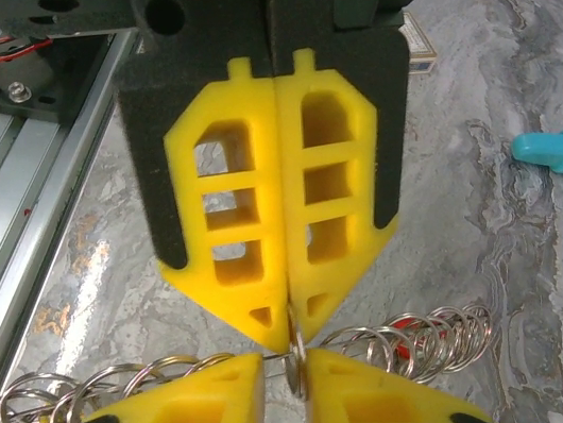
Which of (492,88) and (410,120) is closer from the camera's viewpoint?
(410,120)

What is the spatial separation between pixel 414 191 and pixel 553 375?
0.138 metres

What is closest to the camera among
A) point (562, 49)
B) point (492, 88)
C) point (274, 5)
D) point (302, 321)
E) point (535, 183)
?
point (274, 5)

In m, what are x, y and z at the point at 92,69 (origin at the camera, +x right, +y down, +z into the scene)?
(-0.135, -0.102, 0.296)

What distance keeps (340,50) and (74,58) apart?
0.281 m

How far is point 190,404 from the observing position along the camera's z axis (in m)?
0.072

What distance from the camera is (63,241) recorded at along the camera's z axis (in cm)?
23.5

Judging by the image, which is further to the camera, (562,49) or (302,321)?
(562,49)

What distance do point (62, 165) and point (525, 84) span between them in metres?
0.383

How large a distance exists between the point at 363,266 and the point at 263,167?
0.109 ft

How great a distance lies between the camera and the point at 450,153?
12.35 inches

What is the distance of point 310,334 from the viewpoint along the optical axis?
0.311 ft

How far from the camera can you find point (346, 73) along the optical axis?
2.95 inches

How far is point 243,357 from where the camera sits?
0.282ft

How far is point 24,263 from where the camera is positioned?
0.742 feet

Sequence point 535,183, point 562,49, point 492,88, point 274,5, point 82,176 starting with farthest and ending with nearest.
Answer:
point 562,49 > point 492,88 > point 535,183 > point 82,176 > point 274,5

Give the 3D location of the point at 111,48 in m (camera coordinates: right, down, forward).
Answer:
(-0.131, -0.125, 0.317)

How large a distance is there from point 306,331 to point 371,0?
6.8 cm

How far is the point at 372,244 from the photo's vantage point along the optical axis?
91 millimetres

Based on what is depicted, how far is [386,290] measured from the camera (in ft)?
0.820

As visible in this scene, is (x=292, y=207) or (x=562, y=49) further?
(x=562, y=49)

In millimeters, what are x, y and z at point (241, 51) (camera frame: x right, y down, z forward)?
(-7, -27, 70)

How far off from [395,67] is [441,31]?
14.43 inches
